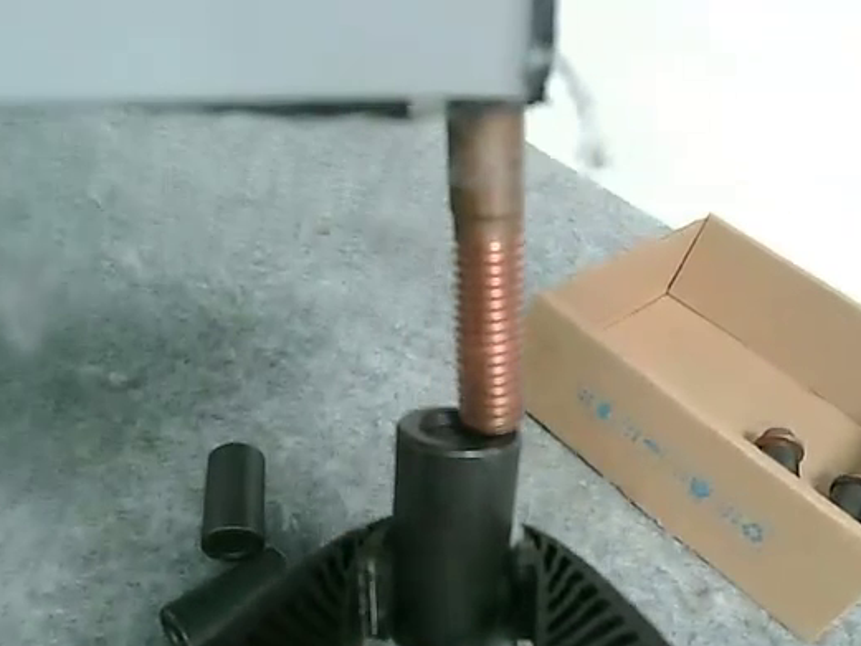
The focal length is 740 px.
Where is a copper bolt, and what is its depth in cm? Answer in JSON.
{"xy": [488, 144], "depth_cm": 9.2}
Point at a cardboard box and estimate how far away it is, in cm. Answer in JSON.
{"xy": [696, 342], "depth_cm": 38.2}
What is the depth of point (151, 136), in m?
0.391
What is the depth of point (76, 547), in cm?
21.4
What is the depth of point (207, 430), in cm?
25.8
